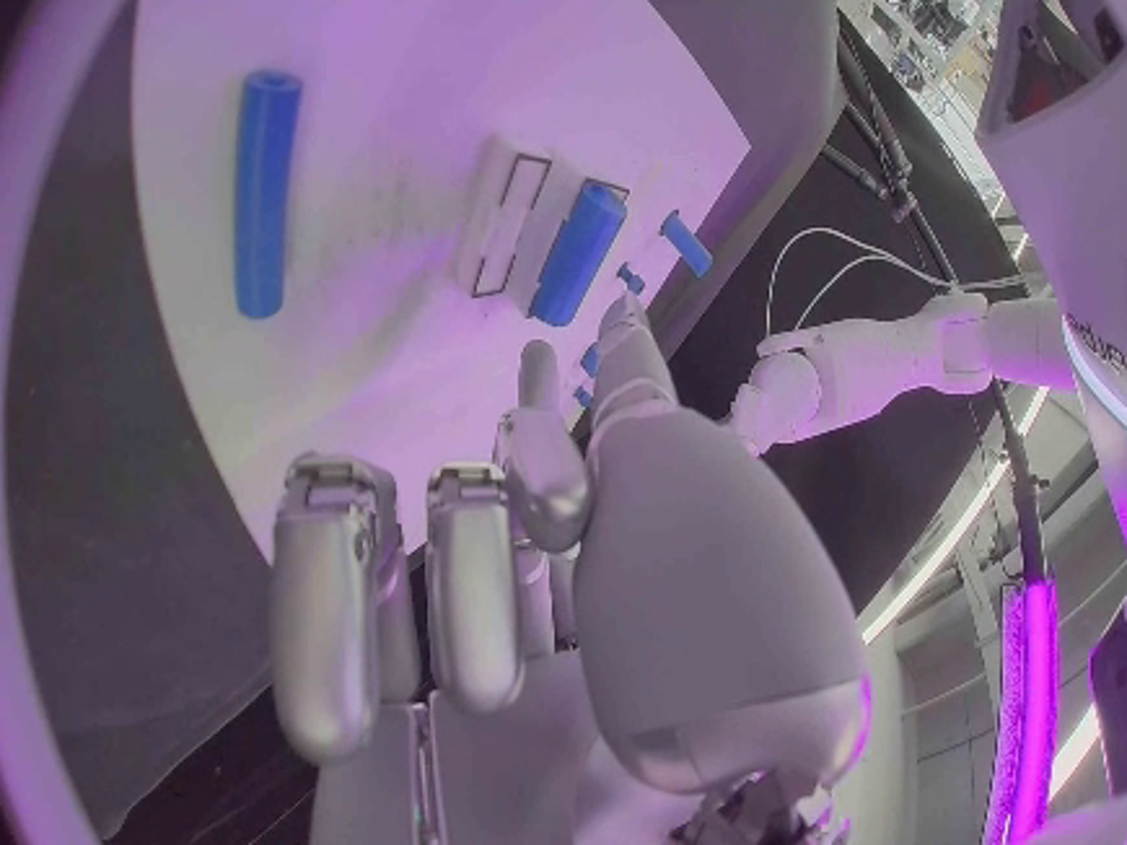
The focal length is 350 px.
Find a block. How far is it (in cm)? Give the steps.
Location: (579, 250)
Edges: (556, 241), (600, 263)
Span in the image = sqrt((600 - 556)^2 + (263 - 241)^2) = 49 px
Real span ≈ 2.3 cm
Distance from the camera = focal length * real span / span in the image = 350 * 2.3 / 49 = 16.4 cm
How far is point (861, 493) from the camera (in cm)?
87.0
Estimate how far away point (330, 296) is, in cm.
9.5
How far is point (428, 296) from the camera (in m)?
0.136
